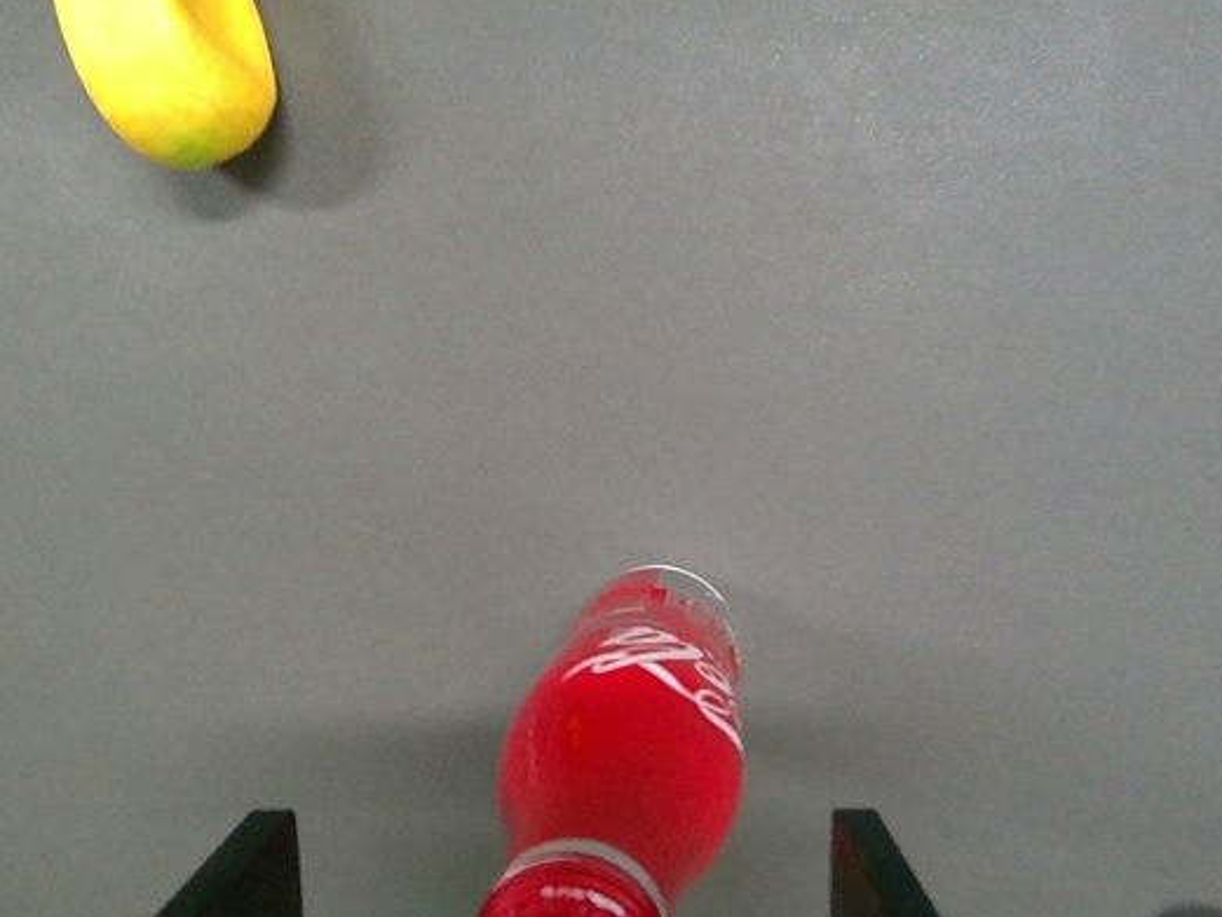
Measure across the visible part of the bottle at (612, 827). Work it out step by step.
Physical size ≈ 4.0 cm
Endpoints: (501, 807), (720, 848)
Apparent size = sqrt((720 - 501)^2 + (848 - 807)^2) = 223 px
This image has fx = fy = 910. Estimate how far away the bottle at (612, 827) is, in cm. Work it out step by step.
Distance from the camera = focal length * physical size / apparent size = 910 * 4.0 / 223 = 16.3 cm
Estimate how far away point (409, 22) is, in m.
0.280
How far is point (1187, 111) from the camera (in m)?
0.264
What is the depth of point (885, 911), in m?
0.106
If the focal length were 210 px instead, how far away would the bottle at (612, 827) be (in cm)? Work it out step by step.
Distance from the camera = focal length * physical size / apparent size = 210 * 4.0 / 223 = 3.8 cm
